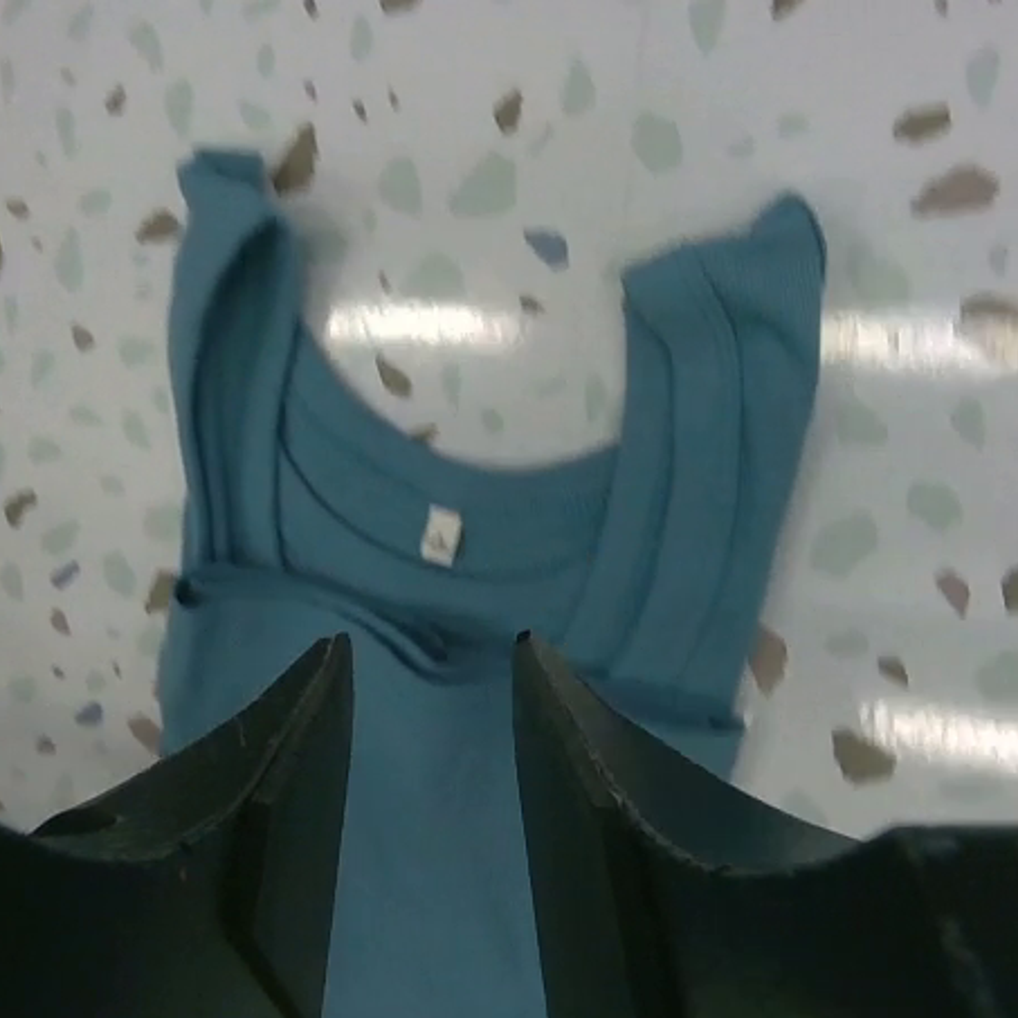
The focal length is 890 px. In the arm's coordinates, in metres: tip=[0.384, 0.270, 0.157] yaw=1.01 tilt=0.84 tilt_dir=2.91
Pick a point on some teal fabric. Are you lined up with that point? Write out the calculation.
Teal fabric: pixel (628, 551)
Where the gripper would land if lowered vertically: (585, 570)
Gap right in the picture ≈ 0.013 m
Gap up in the picture ≈ 0.007 m
Picture right, in the arm's axes = (cos(yaw), sin(yaw)) = (cos(1.01), sin(1.01)) = (0.532, 0.847)
Picture up, in the arm's axes = (-sin(yaw), cos(yaw)) = (-0.847, 0.532)
Move = gap right · picture right + gap up · picture up = 0.013 · (0.532, 0.847) + 0.007 · (-0.847, 0.532) = (0.001, 0.015) m
Target = tip + move = (0.384, 0.270) + (0.001, 0.015) = (0.385, 0.285) m
Length of the move = √(0.001² + 0.015²) = 0.015 m
Lined up (within 0.02 m)? 0.015 < 0.02, so yes
